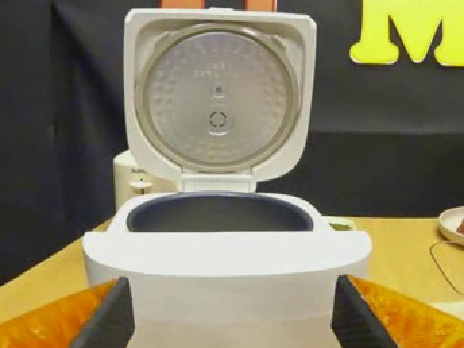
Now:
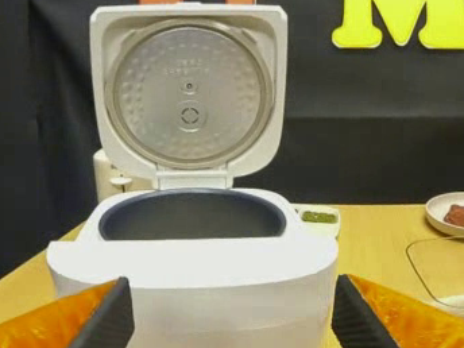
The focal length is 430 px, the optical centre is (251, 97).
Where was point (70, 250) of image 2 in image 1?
[103, 239]
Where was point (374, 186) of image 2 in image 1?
[388, 200]
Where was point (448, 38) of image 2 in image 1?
[463, 56]
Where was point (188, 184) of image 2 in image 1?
[212, 186]
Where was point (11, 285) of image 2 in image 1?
[20, 287]
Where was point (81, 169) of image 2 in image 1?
[97, 175]
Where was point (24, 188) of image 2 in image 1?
[37, 191]
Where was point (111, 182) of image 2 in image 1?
[131, 186]
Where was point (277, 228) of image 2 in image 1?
[304, 226]
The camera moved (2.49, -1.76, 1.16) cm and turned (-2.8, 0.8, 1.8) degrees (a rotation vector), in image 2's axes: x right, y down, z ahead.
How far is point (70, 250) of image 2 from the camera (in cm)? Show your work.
In image 1: (103, 239)
Lens distortion: too large to triangulate
Estimated depth ≈ 26.8 cm
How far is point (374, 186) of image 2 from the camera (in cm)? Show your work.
In image 1: (388, 200)
Lens distortion: too large to triangulate
Estimated depth ≈ 89.3 cm
